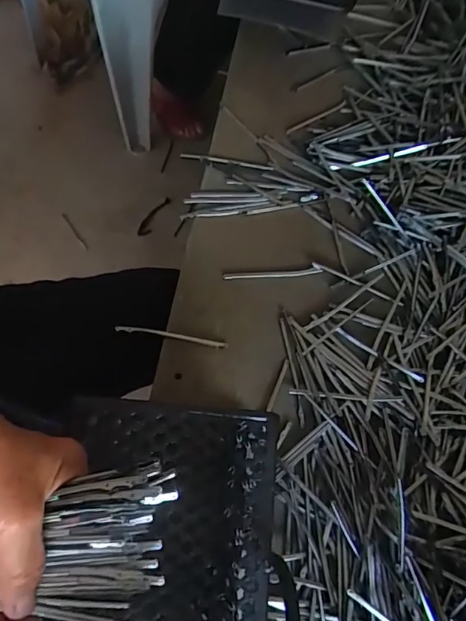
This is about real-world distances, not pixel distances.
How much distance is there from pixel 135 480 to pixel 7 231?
932 mm

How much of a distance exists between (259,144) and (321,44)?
0.172m

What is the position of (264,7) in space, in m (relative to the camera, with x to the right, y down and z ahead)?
(0.037, -0.351, 0.536)

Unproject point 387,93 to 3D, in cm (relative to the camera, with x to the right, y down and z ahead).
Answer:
(18.3, -25.8, 54.9)

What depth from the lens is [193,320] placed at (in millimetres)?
445

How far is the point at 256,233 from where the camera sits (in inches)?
19.06

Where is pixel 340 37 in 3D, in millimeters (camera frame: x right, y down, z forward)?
(133, -339, 573)

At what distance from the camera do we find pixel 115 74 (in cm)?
97.3

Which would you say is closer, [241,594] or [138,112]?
[241,594]

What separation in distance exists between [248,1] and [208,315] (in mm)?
370

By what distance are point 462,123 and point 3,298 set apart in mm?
508

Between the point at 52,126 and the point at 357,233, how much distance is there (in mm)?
1044

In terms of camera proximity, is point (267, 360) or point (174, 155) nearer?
point (267, 360)

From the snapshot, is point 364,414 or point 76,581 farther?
point 364,414

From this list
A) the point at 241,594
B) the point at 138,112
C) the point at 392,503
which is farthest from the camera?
the point at 138,112

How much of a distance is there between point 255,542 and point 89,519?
0.114 metres

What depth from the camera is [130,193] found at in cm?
110.1

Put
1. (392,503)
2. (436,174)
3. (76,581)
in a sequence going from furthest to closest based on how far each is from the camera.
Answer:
1. (436,174)
2. (392,503)
3. (76,581)

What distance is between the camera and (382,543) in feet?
1.236

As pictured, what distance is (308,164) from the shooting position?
514 millimetres

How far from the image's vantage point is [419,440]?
425mm

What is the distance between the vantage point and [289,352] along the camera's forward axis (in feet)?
1.459

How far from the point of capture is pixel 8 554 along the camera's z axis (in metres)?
0.219
